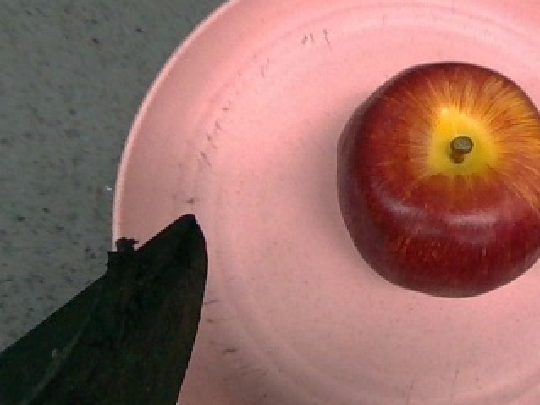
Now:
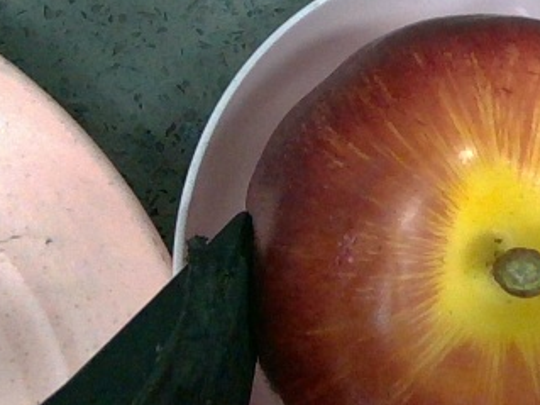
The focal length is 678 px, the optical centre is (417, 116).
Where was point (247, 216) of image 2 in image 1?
on the gripper
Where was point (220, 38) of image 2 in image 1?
out of view
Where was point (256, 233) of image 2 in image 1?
on the gripper
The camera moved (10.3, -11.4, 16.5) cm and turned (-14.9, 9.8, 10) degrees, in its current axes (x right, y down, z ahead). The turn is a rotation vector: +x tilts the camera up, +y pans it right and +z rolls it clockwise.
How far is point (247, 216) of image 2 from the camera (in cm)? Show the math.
Match in image 1: it moves with the camera, so can't triangulate
Depth ≈ 9.5 cm
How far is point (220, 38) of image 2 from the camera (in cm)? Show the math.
Match in image 1: out of view, so can't triangulate
Depth ≈ 16.6 cm
